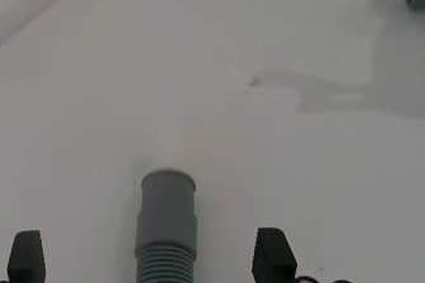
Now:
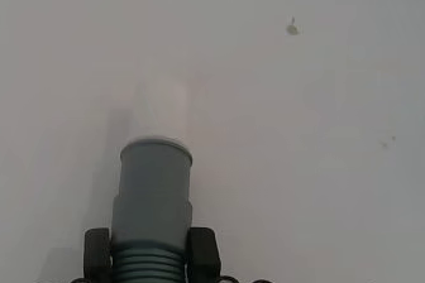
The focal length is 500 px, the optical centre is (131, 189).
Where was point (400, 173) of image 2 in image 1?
[342, 181]
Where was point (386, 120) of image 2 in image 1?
[329, 142]
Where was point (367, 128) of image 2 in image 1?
[314, 150]
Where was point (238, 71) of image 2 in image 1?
[212, 121]
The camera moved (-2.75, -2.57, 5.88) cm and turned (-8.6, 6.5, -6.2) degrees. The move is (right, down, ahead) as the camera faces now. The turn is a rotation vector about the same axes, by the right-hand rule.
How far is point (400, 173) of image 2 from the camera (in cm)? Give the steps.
Same point in image 1: (342, 181)
Lens distortion: small
Corrected for the turn = (342, 181) rotated by (8.6, -6.5, 6.2) degrees = (283, 126)
Disparity in x = 283 - 400 = -117 px
Pixels from centre = 283 - 131 = 152 px
Depth = (focal length * move right - pixels from centre * move ahead) / disparity = (500 * (-2.75) - 152 * 5.88) / (-117) = (-1375 - 893.76) / (-117) = -2268.76 / (-117) = 19.4 cm
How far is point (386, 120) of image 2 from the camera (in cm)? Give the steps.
Same point in image 1: (329, 142)
Lens distortion: small
Corrected for the turn = (329, 142) rotated by (8.6, -6.5, 6.2) degrees = (277, 87)
Disparity in x = 277 - 386 = -109 px
Pixels from centre = 277 - 131 = 146 px
Depth = (focal length * move right - pixels from centre * move ahead) / disparity = (500 * (-2.75) - 146 * 5.88) / (-109) = (-1375 - 858.48) / (-109) = -2233.48 / (-109) = 20.5 cm
